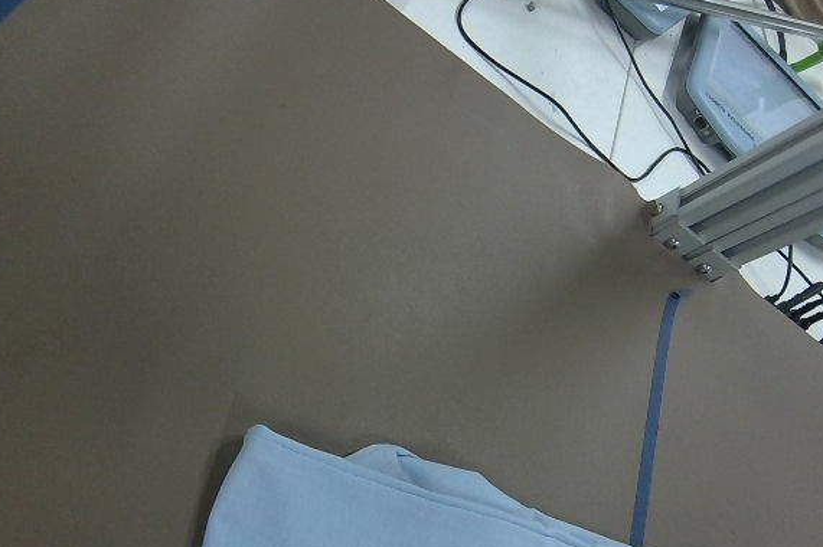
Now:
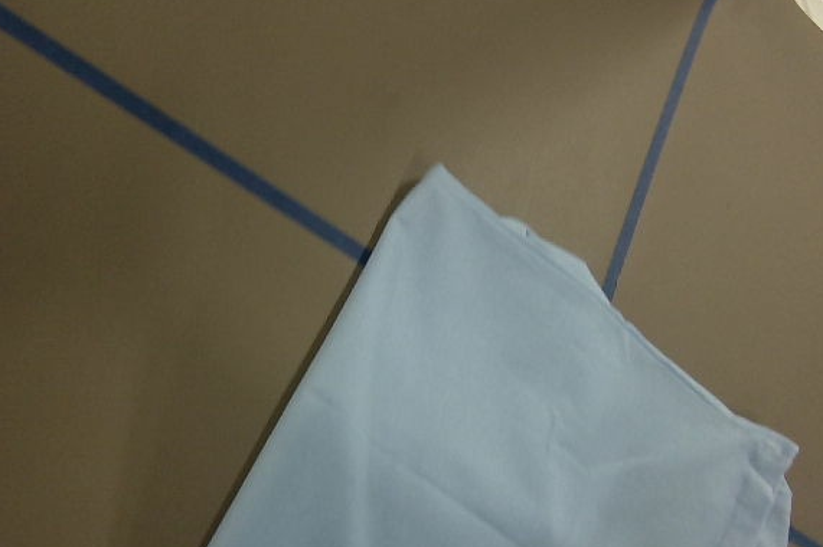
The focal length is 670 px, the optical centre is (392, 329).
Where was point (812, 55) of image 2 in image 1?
[775, 339]
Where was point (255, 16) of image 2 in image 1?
[115, 484]
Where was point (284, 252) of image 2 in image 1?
out of view
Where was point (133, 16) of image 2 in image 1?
out of view
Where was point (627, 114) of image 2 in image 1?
[602, 475]
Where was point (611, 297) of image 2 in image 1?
out of view
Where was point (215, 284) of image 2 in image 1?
out of view
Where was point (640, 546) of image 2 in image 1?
out of view
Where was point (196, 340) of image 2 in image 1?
out of view
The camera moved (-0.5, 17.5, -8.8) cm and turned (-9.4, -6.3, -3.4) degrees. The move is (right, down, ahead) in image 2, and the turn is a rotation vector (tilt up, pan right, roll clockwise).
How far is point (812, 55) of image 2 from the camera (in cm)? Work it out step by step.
Match in image 1: (775, 339)
Lens distortion: small
With the camera's turn undone = (775, 339) rotated by (9.4, 6.3, 3.4) degrees = (886, 252)
Shift in y = 252 − 55 = 197 px
Pixels from centre = 252 − 329 = -77 px
Depth = (focal length × move down − pixels from centre × move ahead) ÷ shift = (670 × 17.5 − (-77) × (-8.8)) ÷ 197 = (11725 − 677.6) ÷ 197 = 11047.4 ÷ 197 = 56.1 cm
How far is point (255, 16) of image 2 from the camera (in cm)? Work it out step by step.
Match in image 1: (115, 484)
Lens distortion: small
With the camera's turn undone = (115, 484) rotated by (9.4, 6.3, 3.4) degrees = (198, 354)
Shift in y = 354 − 16 = 338 px
Pixels from centre = 354 − 329 = 25 px
Depth = (focal length × move down − pixels from centre × move ahead) ÷ shift = (670 × 17.5 − 25 × (-8.8)) ÷ 338 = (11725 − (-220)) ÷ 338 = 11945 ÷ 338 = 35.3 cm
